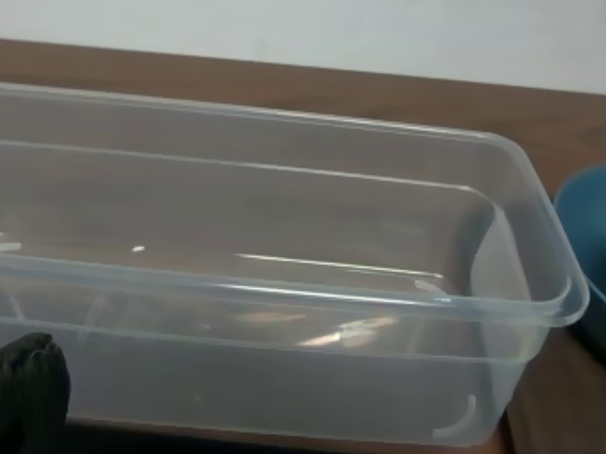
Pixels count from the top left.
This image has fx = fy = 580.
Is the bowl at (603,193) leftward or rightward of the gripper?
right
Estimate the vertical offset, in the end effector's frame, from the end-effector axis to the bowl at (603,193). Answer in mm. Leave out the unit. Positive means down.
118
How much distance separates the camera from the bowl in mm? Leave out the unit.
389
